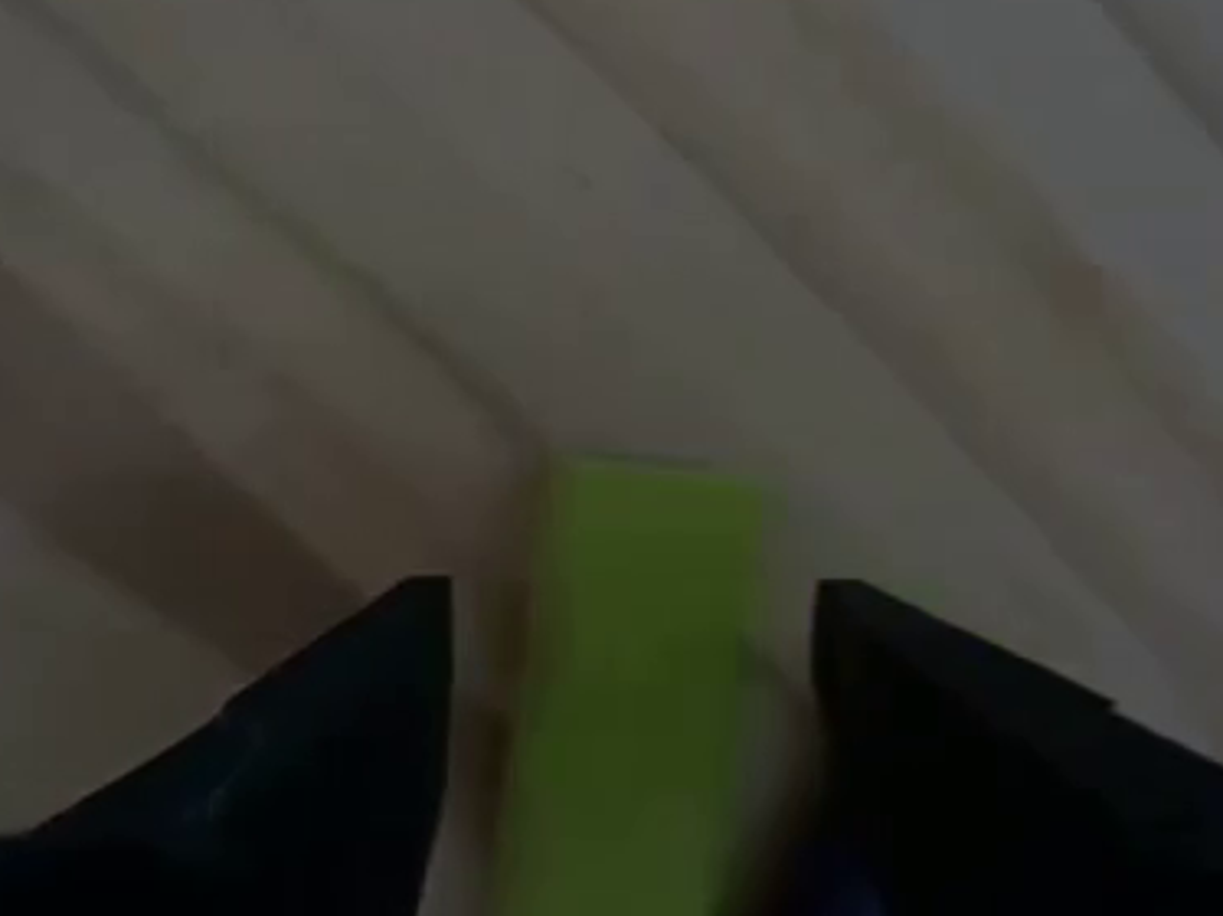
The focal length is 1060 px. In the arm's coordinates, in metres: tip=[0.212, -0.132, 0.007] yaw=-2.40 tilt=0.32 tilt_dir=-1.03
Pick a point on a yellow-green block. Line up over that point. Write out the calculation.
Yellow-green block: pixel (639, 704)
Going straight down, the gripper lands at: (626, 612)
Offset right in the picture ≈ 0.001 m
Offset up in the picture ≈ -0.011 m
Picture right, in the arm's axes = (cos(yaw), sin(yaw)) = (cos(-2.40), sin(-2.40)) = (-0.737, -0.675)
Picture up, in the arm's axes = (-sin(yaw), cos(yaw)) = (0.675, -0.737)
Move = offset right × picture right + offset up × picture up = 0.001 × (-0.737, -0.675) + (-0.011) × (0.675, -0.737) = (-0.008, 0.007) m
Target = tip + move = (0.212, -0.132) + (-0.008, 0.007) = (0.204, -0.125) m
Distance to move = √((-0.008)² + 0.007²) = 0.011 m
Lined up already (within 0.02 m)? 0.011 < 0.02, so yes
